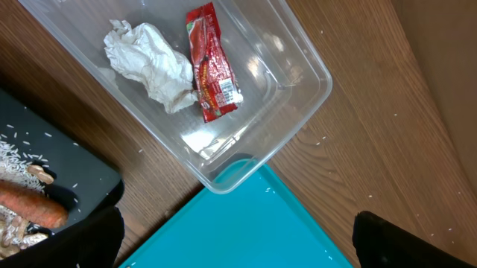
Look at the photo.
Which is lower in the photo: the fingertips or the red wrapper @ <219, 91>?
the fingertips

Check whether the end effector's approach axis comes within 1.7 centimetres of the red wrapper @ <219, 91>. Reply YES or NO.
NO

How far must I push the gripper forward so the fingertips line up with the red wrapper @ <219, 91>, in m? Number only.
0.238

